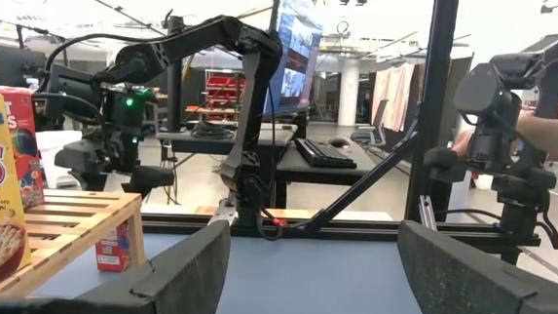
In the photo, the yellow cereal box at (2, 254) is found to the left of the gripper.
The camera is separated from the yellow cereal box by 20.8 cm.
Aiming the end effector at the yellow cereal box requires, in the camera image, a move down.
